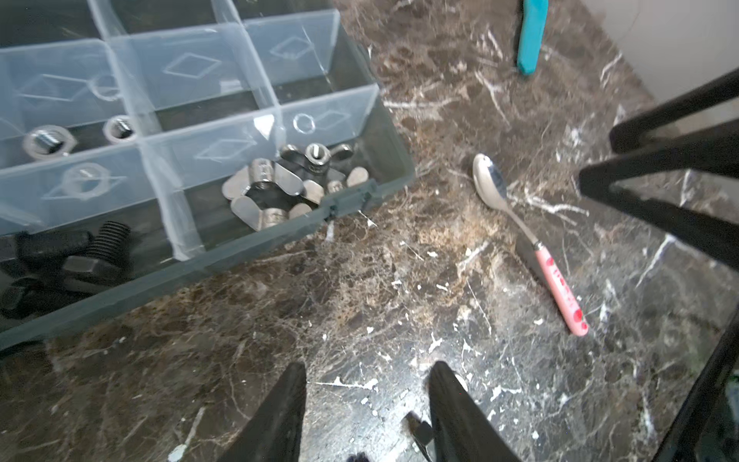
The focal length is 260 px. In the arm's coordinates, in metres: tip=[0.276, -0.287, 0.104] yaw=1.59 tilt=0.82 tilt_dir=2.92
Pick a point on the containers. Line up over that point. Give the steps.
Containers: pixel (188, 67)
Spot straight below the gripper: (330, 354)
Gap right in the image ≈ -0.108 m
Gap up in the image ≈ 0.173 m
Image right, in the arm's axes = (cos(yaw), sin(yaw)) = (cos(1.59), sin(1.59)) = (-0.019, 1.000)
Image up, in the arm's axes = (-sin(yaw), cos(yaw)) = (-1.000, -0.019)
Move = gap right · image right + gap up · image up = -0.108 · (-0.019, 1.000) + 0.173 · (-1.000, -0.019) = (-0.171, -0.111) m
Goal = tip + move = (0.276, -0.287) + (-0.171, -0.111) = (0.105, -0.398) m
Length of the move = √((-0.171)² + (-0.111)²) = 0.204 m
Lined up before the move (within 0.02 m)? 0.204 ≥ 0.02, so no
